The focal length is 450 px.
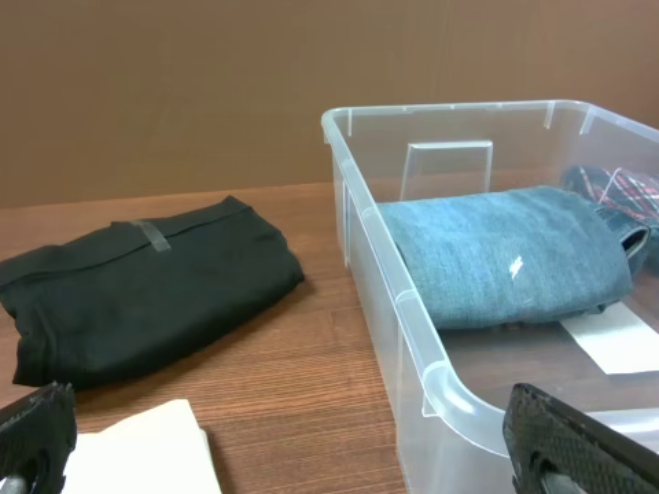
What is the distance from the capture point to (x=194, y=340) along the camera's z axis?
0.334m

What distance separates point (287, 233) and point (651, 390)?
0.345 m

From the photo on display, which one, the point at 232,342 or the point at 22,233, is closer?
the point at 232,342

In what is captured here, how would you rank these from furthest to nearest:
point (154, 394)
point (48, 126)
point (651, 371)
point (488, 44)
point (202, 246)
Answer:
point (488, 44) > point (48, 126) > point (202, 246) > point (651, 371) > point (154, 394)

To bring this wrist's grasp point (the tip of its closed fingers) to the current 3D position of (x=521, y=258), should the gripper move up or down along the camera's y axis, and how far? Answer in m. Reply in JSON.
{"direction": "up", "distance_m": 0.025}

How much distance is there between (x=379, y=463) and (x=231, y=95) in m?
0.448

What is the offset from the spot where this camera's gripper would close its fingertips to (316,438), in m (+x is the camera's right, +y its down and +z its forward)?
(0.000, 0.088, 0.187)

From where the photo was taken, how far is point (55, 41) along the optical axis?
476 millimetres

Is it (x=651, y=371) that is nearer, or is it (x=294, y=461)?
(x=294, y=461)

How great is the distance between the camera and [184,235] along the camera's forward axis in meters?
0.412

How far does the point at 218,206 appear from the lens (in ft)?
1.521

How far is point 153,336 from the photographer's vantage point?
31.2cm

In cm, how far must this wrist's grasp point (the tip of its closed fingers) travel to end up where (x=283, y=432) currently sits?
21.0

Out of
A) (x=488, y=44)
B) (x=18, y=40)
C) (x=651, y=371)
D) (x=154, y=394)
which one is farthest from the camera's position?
(x=488, y=44)

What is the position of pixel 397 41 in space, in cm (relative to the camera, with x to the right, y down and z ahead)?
(8.2, -25.1, 55.1)

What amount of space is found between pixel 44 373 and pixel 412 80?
51.7 centimetres

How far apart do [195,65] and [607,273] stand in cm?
46.9

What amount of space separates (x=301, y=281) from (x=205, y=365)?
129 millimetres

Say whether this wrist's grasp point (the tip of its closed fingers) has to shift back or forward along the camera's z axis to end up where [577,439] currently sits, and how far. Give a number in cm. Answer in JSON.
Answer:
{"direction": "back", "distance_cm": 2.0}

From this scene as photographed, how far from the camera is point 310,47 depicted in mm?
535

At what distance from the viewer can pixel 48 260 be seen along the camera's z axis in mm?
350

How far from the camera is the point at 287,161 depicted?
60.6 centimetres

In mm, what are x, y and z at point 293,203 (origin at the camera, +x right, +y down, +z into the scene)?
(-48, -55, 571)

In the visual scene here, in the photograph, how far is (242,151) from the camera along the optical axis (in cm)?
58.7

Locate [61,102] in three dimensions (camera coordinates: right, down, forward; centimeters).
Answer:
(-32.3, -17.5, 51.0)

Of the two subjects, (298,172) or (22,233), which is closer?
(22,233)

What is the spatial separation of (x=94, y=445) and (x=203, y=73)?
0.428 m
